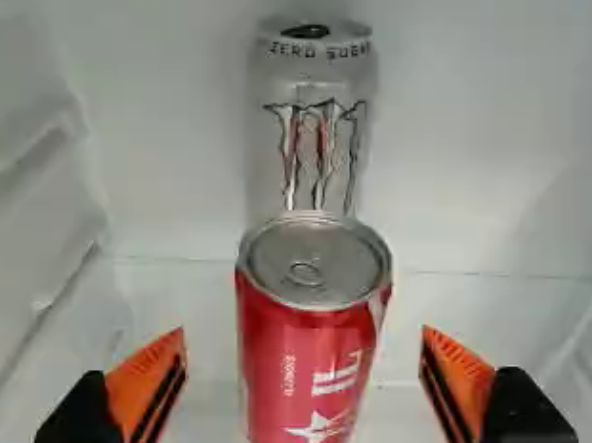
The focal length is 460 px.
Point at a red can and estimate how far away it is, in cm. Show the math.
Pixel: (312, 277)
Edges: (239, 337), (377, 337)
Size in the image = 377 - 239 = 138 px
Actual size ≈ 4.8 cm
Distance from the camera = focal length · actual size / size in the image = 460 · 4.8 / 138 = 16.0 cm
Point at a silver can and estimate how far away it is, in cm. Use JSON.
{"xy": [312, 67], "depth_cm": 19.7}
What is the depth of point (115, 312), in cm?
35.6
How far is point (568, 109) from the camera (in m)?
0.270
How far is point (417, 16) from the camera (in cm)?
24.4
